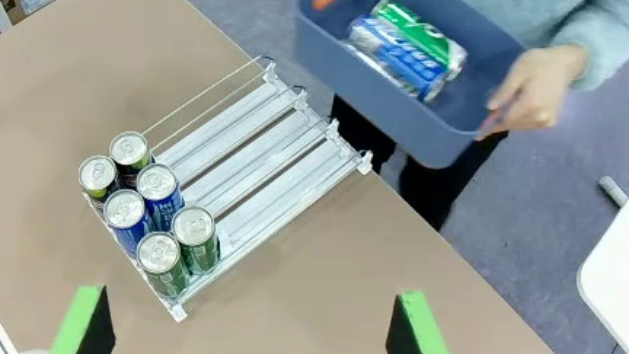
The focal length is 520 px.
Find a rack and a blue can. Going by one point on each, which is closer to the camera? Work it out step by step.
Rack: pixel (252, 156), depth: about 82.1 cm
Blue can: pixel (159, 187), depth: about 64.6 cm
Depths: 64.6 < 82.1
Closer: blue can
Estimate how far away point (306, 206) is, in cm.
77.9
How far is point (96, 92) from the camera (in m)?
0.896
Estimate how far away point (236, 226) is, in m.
0.764
